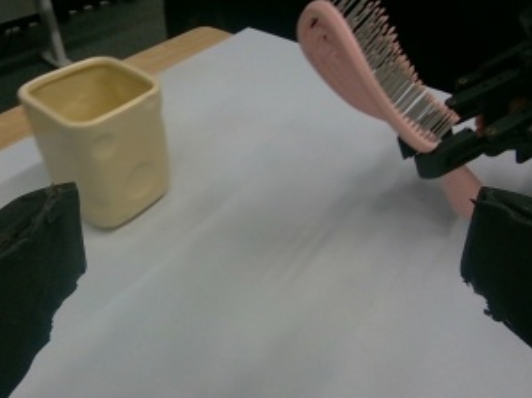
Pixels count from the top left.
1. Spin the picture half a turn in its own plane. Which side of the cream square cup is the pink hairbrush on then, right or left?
Left
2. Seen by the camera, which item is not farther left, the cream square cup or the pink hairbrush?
The pink hairbrush
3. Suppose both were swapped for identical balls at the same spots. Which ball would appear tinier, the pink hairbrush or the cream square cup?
The cream square cup
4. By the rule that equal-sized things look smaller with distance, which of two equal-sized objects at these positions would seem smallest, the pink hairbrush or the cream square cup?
The cream square cup
